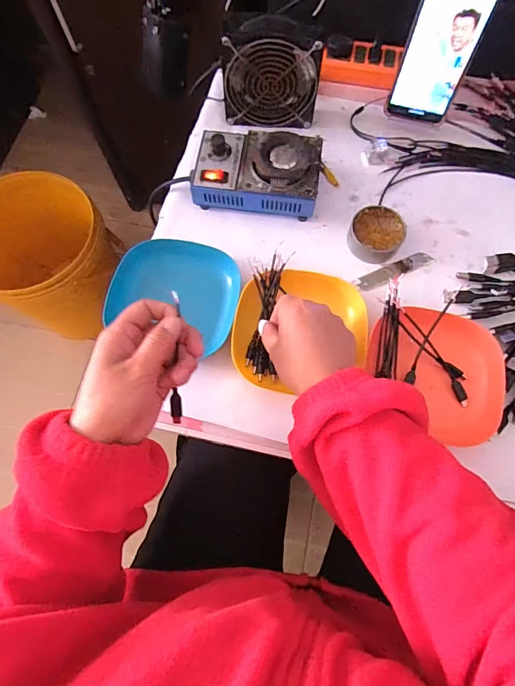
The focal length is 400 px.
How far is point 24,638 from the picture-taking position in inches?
9.41

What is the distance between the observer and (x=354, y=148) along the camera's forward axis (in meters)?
0.54

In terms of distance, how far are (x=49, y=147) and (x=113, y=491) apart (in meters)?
1.42

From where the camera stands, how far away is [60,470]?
0.876ft

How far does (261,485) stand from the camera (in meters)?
0.49

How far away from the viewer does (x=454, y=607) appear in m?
0.26

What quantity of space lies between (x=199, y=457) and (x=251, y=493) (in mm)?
79

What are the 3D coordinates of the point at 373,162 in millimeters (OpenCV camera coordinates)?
(154, -239, 526)

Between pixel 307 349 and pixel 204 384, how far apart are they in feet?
0.45

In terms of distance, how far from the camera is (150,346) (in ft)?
1.00

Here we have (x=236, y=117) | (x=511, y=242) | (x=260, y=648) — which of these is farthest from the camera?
(x=236, y=117)

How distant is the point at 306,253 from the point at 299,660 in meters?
0.40

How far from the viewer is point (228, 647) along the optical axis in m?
0.24

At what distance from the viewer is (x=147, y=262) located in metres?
0.44

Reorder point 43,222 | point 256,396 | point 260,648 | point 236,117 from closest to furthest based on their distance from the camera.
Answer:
point 260,648, point 256,396, point 236,117, point 43,222

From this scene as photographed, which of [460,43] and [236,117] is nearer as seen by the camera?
[460,43]

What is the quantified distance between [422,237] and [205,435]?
1.158 feet

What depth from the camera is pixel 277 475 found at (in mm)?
502

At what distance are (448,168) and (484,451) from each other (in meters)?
0.36

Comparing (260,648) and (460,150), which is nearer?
(260,648)

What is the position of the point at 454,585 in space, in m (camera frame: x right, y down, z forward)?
(0.127, 0.156, 0.256)

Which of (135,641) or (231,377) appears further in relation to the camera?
(231,377)

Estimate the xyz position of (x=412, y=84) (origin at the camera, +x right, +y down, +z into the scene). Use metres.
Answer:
(0.193, -0.321, 0.493)
